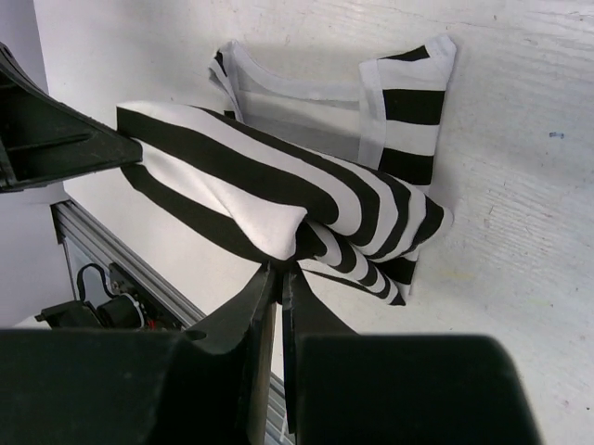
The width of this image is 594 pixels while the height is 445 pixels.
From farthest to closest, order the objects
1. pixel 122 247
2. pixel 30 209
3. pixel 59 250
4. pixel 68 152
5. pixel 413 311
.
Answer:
1. pixel 59 250
2. pixel 30 209
3. pixel 122 247
4. pixel 413 311
5. pixel 68 152

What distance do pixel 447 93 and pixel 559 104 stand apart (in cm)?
5.8

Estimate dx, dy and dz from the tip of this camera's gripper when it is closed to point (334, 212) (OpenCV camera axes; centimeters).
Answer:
(2.3, -2.4, 1.6)

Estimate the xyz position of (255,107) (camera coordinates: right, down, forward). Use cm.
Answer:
(-3.7, -10.7, 32.0)

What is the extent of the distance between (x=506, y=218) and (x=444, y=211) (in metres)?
0.036

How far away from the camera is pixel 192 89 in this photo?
0.366 metres

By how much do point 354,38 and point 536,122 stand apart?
12.7cm

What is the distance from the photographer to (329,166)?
184mm

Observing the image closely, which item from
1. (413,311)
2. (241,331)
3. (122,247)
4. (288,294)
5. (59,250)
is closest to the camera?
(241,331)

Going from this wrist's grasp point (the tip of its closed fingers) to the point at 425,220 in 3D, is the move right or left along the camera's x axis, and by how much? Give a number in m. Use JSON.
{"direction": "right", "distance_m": 0.083}

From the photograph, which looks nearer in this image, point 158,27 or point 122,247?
point 158,27

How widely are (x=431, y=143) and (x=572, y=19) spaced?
8.9 centimetres

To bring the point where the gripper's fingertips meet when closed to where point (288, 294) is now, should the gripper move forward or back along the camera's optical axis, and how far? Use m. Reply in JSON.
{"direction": "back", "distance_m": 0.044}

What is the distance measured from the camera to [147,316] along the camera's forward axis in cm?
59.6

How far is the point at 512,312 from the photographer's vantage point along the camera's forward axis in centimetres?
23.7

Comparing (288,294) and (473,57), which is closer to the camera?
(288,294)

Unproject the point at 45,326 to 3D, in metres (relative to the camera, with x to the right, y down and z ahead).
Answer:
(-0.343, 0.135, 0.490)

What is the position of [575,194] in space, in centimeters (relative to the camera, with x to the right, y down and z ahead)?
(15.2, -1.8, 19.6)

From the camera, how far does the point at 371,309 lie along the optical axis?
1.016ft

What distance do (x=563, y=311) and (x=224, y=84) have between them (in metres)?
0.311

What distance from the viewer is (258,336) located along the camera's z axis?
0.239 feet

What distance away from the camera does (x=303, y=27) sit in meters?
0.266

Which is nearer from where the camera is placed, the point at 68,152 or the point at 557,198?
the point at 557,198

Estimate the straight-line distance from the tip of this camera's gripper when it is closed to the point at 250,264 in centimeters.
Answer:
25.2

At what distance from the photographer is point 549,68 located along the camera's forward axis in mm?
186

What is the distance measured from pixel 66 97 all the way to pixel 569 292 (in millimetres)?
668

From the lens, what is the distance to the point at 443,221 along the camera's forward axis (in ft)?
0.775
